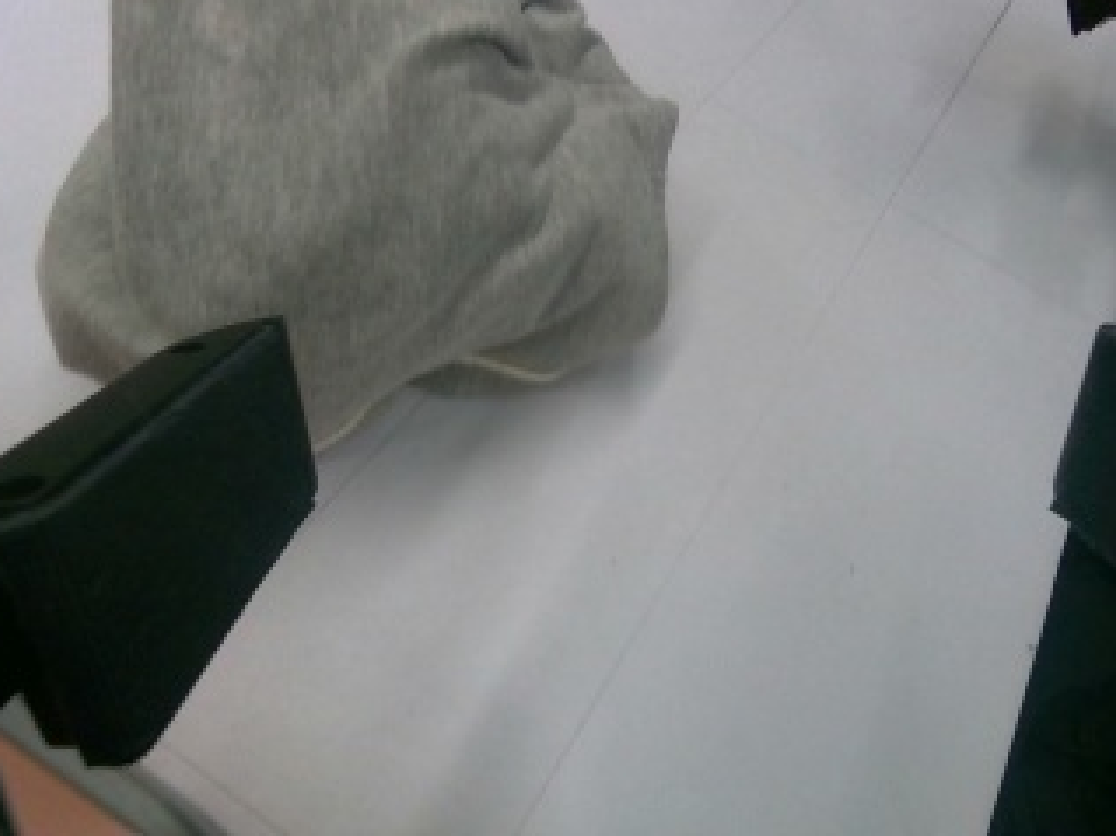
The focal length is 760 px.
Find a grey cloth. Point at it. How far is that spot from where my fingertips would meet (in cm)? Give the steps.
Where the fingertips would meet: pixel (666, 383), depth: about 10.8 cm
Grey cloth: pixel (372, 162), depth: about 16.1 cm
Ahead = object depth - fingertip depth = 16.1 - 10.8 = 5.3 cm
Right of the fingertips: about -6.0 cm
Down from the fingertips: about -4.9 cm
Total distance = sqrt(ahead^2 + right^2 + down^2) = sqrt(5.3^2 + (-6.0)^2 + (-4.9)^2) = 9.4 cm
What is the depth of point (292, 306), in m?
0.163
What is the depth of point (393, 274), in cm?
17.0
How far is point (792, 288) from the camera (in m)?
0.290
